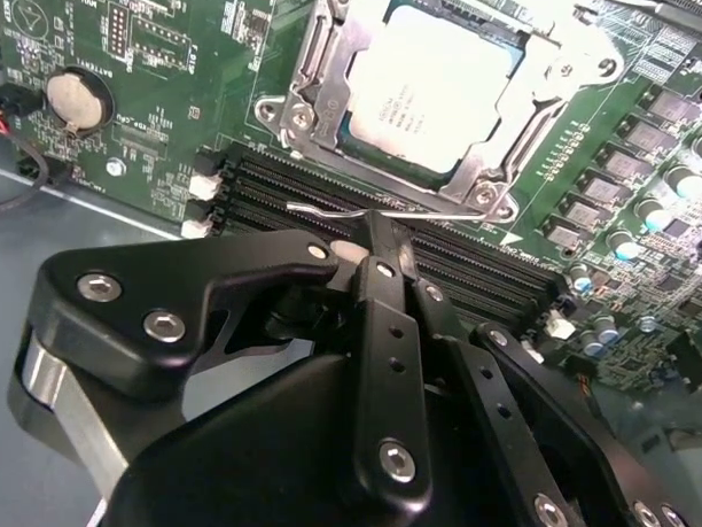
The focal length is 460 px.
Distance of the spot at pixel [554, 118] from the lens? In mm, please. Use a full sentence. Measured from the camera, the spot at pixel [554, 118] is 146 mm away.
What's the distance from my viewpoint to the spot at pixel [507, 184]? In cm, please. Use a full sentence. In camera coordinates, the spot at pixel [507, 184] has a depth of 16.1 cm.
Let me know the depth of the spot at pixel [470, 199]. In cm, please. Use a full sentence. Measured from the camera, the spot at pixel [470, 199] is 16.7 cm away.
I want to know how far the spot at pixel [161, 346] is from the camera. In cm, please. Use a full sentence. Looking through the camera, the spot at pixel [161, 346] is about 6.9 cm away.
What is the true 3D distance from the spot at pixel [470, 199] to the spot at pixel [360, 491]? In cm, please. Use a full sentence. The direct distance between the spot at pixel [470, 199] and the spot at pixel [360, 491] works out to 12.6 cm.
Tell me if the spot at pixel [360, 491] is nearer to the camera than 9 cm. yes
